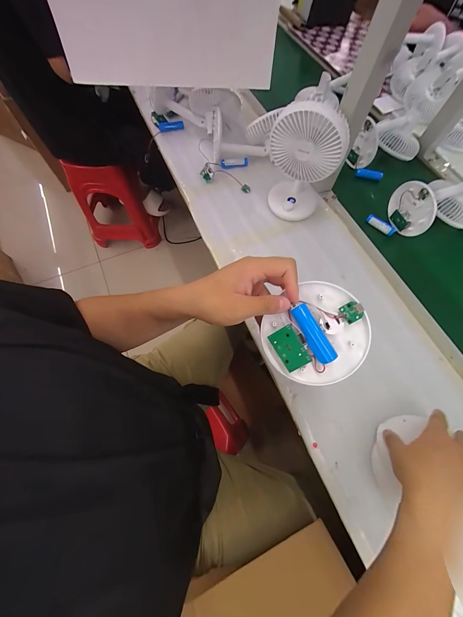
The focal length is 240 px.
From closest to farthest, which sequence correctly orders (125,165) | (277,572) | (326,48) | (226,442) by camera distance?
1. (277,572)
2. (226,442)
3. (326,48)
4. (125,165)

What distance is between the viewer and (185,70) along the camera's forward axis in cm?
43.6

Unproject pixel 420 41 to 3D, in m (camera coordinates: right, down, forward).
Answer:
(0.570, -0.805, 0.737)

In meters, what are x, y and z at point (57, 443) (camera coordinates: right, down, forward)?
(-0.123, 0.095, 0.173)

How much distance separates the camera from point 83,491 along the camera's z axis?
171 mm

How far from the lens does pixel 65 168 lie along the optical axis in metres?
1.11

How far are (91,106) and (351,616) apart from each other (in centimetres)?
135.9

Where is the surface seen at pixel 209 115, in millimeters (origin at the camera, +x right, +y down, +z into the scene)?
(-58, -502, 636)

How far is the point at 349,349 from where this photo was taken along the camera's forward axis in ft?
0.84

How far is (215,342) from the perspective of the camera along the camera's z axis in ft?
2.13

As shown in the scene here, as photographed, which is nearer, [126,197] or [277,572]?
[277,572]

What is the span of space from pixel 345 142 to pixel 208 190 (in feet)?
1.09

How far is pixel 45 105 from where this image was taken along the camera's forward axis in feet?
2.92

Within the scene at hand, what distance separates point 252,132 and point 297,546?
0.85m

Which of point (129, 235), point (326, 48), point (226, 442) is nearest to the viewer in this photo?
point (226, 442)

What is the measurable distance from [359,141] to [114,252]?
4.413 ft

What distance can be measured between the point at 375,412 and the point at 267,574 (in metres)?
0.33

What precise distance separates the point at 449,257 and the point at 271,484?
719 millimetres

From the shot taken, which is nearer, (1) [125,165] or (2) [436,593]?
(2) [436,593]

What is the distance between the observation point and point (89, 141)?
3.301ft

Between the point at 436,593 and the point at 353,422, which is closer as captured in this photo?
the point at 436,593

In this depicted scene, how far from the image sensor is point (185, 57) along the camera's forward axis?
1.270ft

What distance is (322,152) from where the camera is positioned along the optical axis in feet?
1.36
